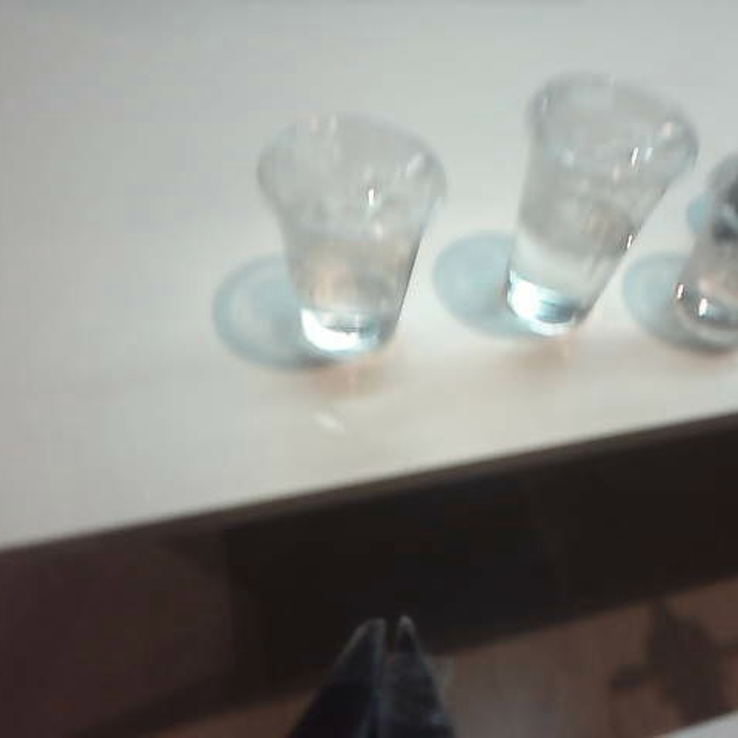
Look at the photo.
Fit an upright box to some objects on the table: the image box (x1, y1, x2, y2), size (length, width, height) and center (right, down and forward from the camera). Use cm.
- clear glass cup: [258, 114, 446, 355], [8.9, 8.0, 12.6], [-1.1, -6.4, 41.1] cm

